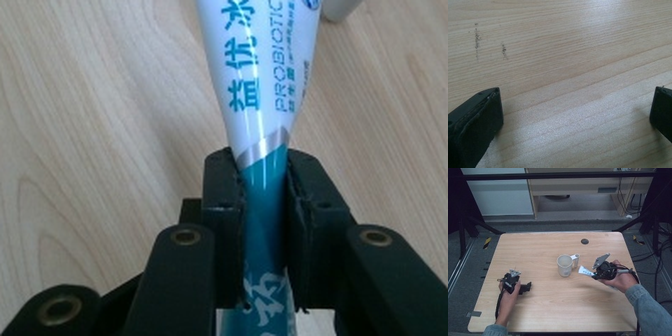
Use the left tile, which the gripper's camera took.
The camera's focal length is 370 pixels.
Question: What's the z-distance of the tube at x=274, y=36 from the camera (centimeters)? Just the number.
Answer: 8.7

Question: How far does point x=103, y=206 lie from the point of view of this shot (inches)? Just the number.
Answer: 7.0

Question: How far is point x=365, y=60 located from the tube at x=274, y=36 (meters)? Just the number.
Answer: 0.148

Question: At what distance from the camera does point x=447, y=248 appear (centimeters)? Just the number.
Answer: 20.1

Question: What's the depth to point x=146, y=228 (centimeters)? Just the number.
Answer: 18.0

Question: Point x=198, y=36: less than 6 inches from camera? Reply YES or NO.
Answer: NO

